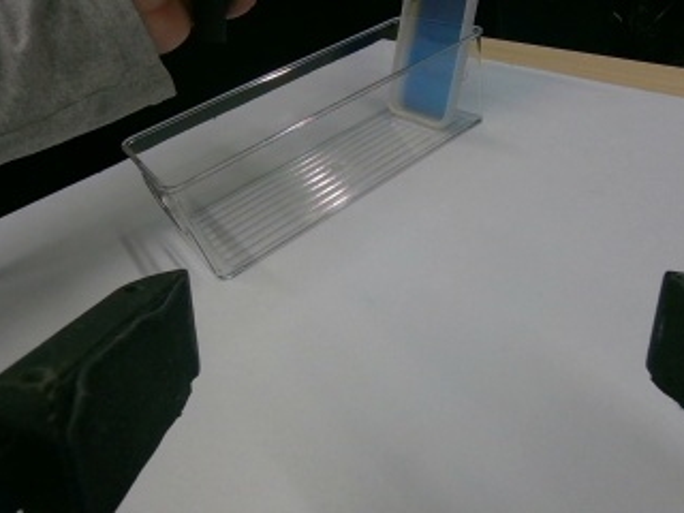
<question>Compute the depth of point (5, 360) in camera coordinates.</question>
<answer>about 30.0 cm</answer>
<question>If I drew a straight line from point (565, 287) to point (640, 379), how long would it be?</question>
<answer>about 5.9 cm</answer>
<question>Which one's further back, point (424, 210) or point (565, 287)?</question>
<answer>point (424, 210)</answer>
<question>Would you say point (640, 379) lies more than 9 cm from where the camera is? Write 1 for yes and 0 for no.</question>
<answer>1</answer>
